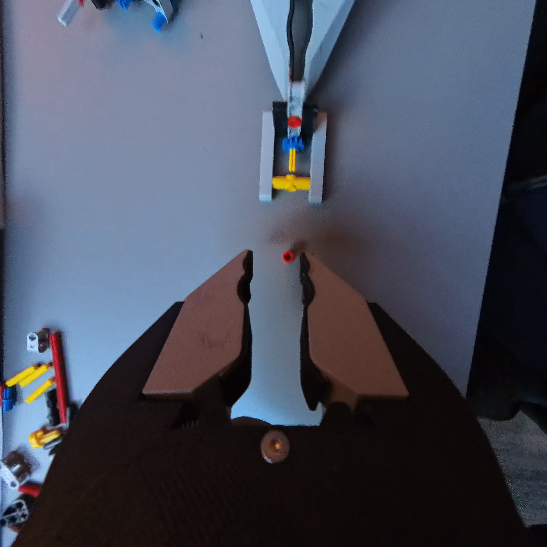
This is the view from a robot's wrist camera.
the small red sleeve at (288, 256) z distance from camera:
16.3 centimeters
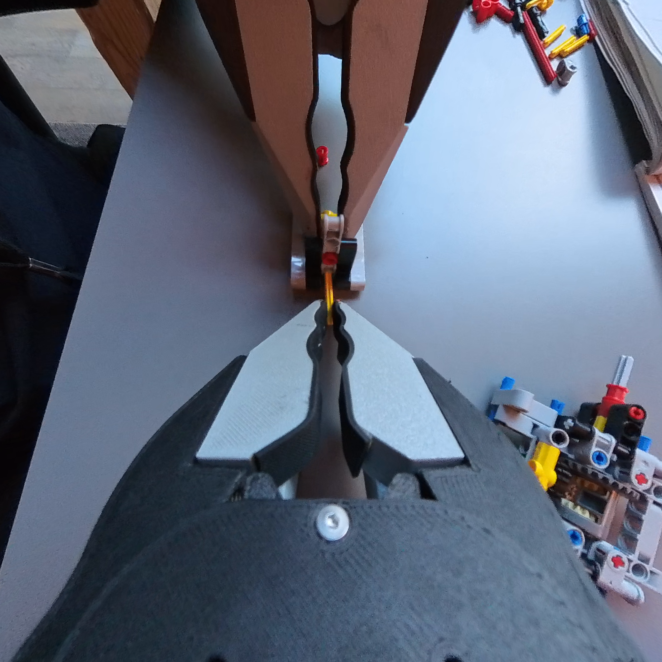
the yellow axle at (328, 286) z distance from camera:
14.5 centimeters
